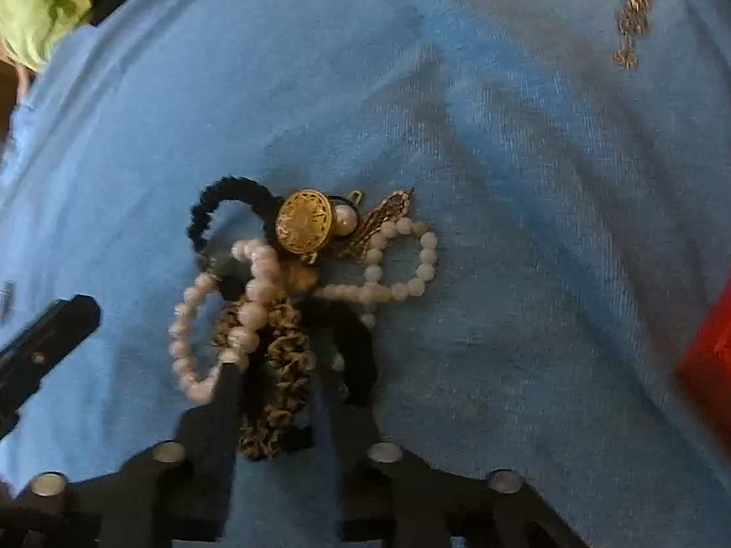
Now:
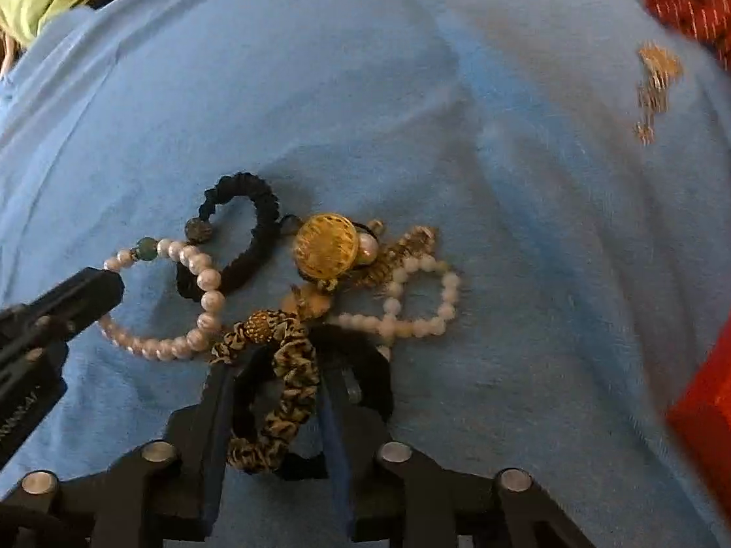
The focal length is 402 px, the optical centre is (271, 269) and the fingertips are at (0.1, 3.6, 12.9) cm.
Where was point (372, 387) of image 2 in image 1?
[355, 361]
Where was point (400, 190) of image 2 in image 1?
[377, 159]
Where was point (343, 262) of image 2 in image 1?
[320, 235]
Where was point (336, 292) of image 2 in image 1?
[319, 264]
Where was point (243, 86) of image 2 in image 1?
[233, 81]
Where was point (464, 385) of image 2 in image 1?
[448, 345]
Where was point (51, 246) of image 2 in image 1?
[80, 257]
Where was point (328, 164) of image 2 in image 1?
[309, 145]
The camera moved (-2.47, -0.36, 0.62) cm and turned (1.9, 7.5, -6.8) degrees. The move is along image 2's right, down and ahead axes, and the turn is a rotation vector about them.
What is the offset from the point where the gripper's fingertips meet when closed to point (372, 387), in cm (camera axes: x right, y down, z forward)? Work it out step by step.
Same point in image 1: (355, 361)
Lens distortion: small
With the camera's turn undone = (355, 361) rotated by (-1.9, -7.5, 6.8) degrees = (290, 380)
Disparity in x = 290 - 372 = -82 px
Pixels from centre = 290 - 271 = 19 px
Depth = (focal length × move right - pixels from centre × move ahead) / disparity = (402 × (-2.47) - 19 × 0.62) / (-82) = (-992.94 - 11.78) / (-82) = -1004.72 / (-82) = 12.3 cm
Right of the camera ≈ 3.3 cm
Down from the camera ≈ 3.8 cm
From the fingertips = (right, down, depth) - fingertips = (3.3, 3.8, 12.3) - (0.1, 3.6, 12.9) = (3.2, 0.2, -0.6) cm
If I closed now, would that point be between the fingertips? maybe
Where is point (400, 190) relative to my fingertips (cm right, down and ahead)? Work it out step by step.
Same point in image 1: (377, 159)
Lens distortion: small
With the camera's turn undone = (377, 159) rotated by (-1.9, -7.5, 6.8) degrees = (333, 186)
Disparity in x = 333 - 400 = -67 px
Pixels from centre = 333 - 271 = 62 px
Depth = (focal length × move right - pixels from centre × move ahead) / disparity = (402 × (-2.47) - 62 × 0.62) / (-67) = (-992.94 - 38.44) / (-67) = -1031.38 / (-67) = 15.4 cm
Right of the camera ≈ 5.2 cm
Down from the camera ≈ -3.2 cm
From the fingertips = (right, down, depth) - fingertips = (5.2, -3.2, 15.4) - (0.1, 3.6, 12.9) = (5.1, -6.8, 2.5) cm
If I closed now, would that point be between the fingertips? no
